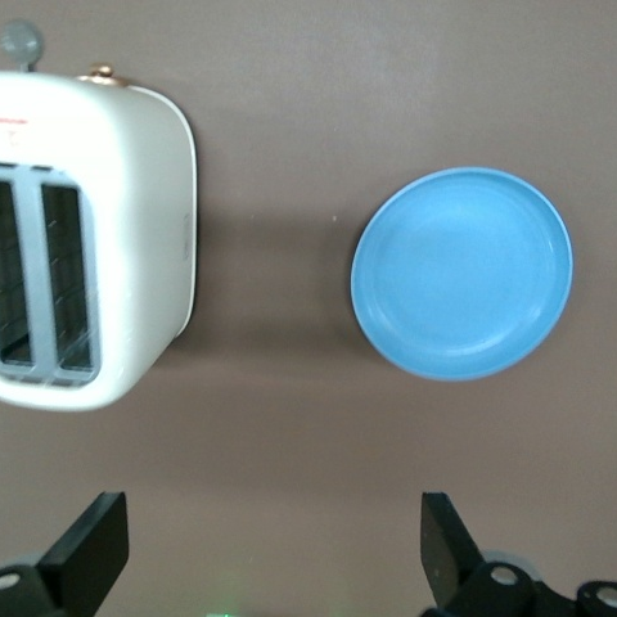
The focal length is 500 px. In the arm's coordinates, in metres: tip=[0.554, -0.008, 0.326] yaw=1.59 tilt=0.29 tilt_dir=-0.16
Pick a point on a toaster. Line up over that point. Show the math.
Toaster: at (58, 244)
Going straight down, the gripper lands at: (313, 252)
Offset right in the image ≈ -0.162 m
Offset up in the image ≈ 0.044 m
Image right, in the arm's axes = (cos(yaw), sin(yaw)) = (cos(1.59), sin(1.59)) = (-0.019, 1.000)
Image up, in the arm's axes = (-sin(yaw), cos(yaw)) = (-1.000, -0.019)
Move = offset right × image right + offset up × image up = -0.162 × (-0.019, 1.000) + 0.044 × (-1.000, -0.019) = (-0.041, -0.163) m
Target = tip + move = (0.554, -0.008) + (-0.041, -0.163) = (0.513, -0.171) m
Length of the move = √((-0.041)² + (-0.163)²) = 0.168 m
Lined up to begin with (within 0.02 m)? 0.168 ≥ 0.02, so no
